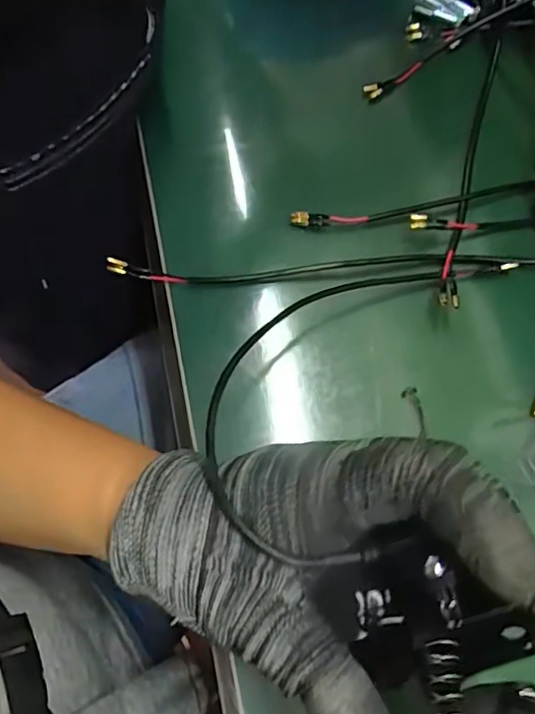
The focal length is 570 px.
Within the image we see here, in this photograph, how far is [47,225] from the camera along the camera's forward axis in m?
0.342

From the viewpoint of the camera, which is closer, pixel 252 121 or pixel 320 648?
pixel 320 648

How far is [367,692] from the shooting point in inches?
6.98

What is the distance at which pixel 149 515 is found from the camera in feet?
0.702

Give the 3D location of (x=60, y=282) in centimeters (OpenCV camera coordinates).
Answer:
(-13.8, -5.0, 38.3)

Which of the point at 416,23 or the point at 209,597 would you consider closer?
the point at 209,597

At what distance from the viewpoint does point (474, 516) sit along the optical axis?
162 millimetres

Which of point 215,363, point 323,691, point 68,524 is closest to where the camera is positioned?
point 323,691

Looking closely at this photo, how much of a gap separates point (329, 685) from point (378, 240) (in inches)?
9.62

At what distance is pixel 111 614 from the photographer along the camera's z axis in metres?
0.323

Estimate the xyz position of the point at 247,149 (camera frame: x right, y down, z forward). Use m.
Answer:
(-0.022, -0.227, 0.635)

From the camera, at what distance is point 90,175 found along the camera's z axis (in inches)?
13.14

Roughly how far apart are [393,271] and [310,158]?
377 millimetres

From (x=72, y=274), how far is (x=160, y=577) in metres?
0.240

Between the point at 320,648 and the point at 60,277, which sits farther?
the point at 60,277

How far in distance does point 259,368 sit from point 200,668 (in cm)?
18.1

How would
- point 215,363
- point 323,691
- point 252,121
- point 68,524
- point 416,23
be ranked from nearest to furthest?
point 323,691 < point 68,524 < point 215,363 < point 416,23 < point 252,121

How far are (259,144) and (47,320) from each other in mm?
349

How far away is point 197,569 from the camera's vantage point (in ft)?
0.639

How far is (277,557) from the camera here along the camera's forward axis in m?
0.191

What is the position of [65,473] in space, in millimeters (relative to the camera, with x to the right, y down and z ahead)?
(-86, 49, 240)

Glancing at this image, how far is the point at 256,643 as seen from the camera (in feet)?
0.609

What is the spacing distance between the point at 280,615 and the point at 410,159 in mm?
572
